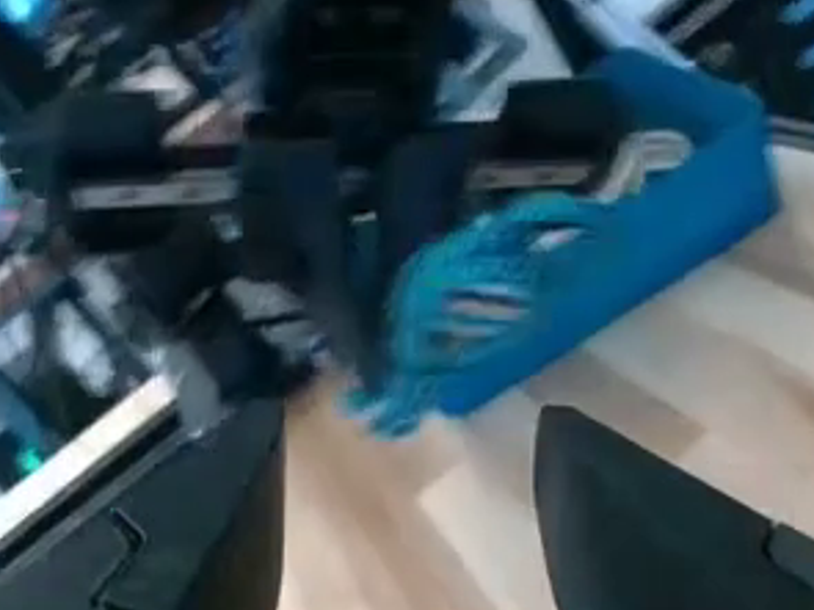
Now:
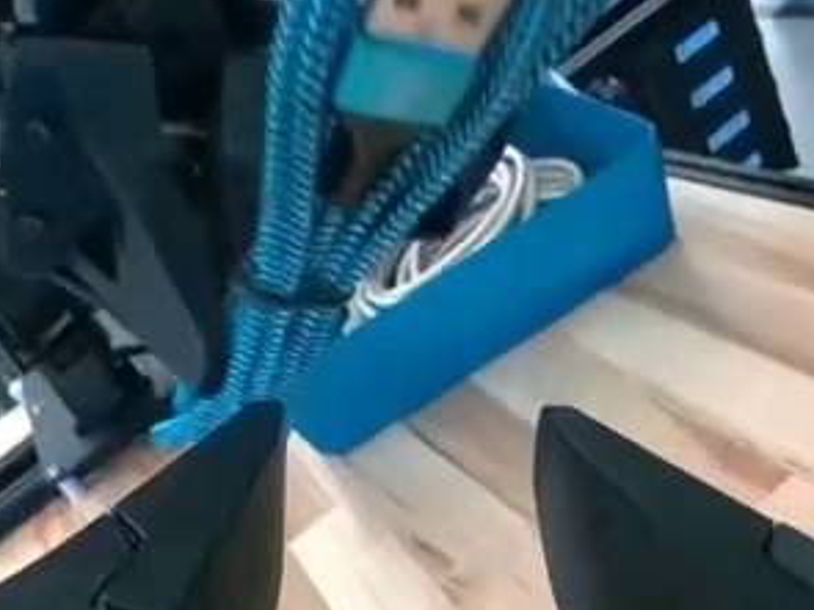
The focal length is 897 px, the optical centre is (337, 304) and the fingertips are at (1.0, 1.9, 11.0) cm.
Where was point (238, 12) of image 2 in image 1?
[405, 85]
